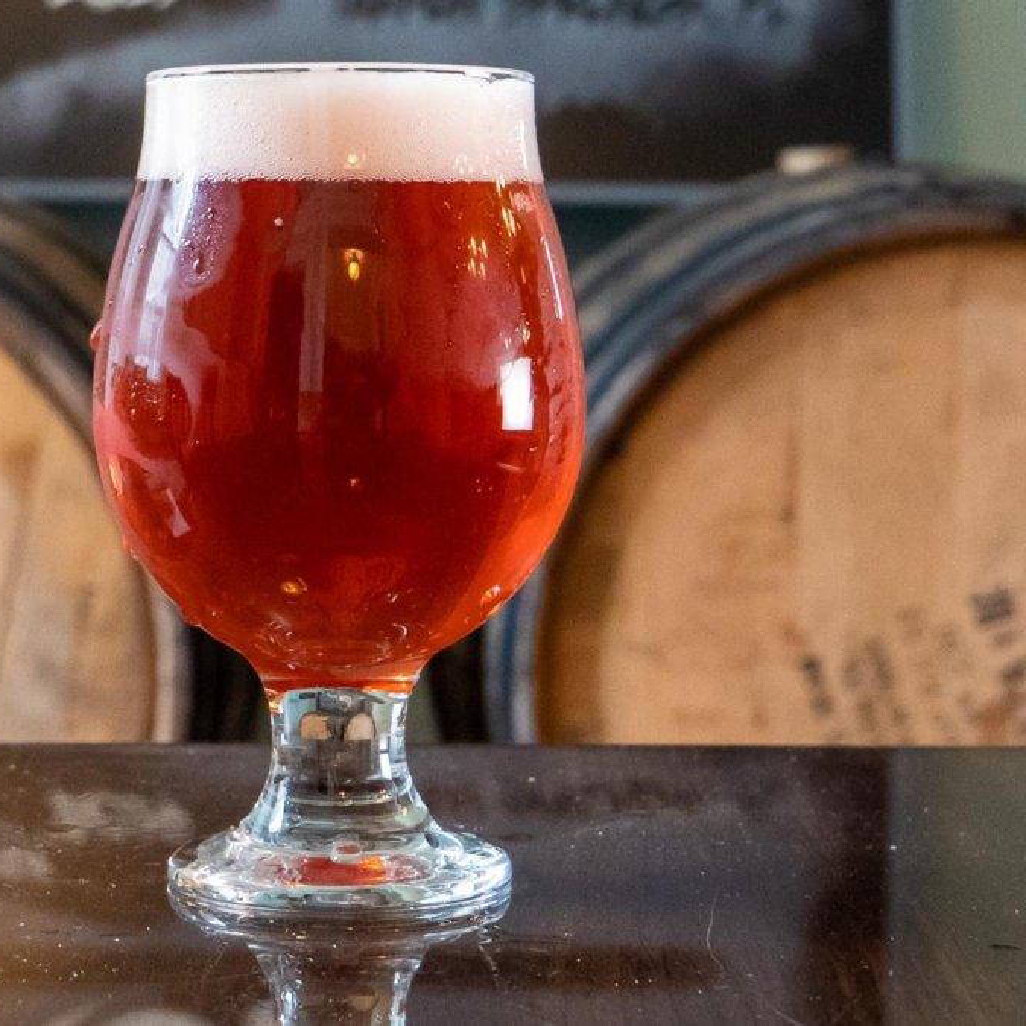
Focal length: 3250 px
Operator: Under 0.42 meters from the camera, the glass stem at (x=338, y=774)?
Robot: no
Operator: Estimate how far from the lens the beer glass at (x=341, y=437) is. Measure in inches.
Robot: 22.5
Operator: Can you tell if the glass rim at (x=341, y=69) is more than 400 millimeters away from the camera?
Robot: yes
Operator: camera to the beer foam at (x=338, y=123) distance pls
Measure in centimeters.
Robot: 58.4
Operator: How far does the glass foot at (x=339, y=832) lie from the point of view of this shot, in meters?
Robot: 0.592
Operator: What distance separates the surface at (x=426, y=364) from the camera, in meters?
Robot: 0.575
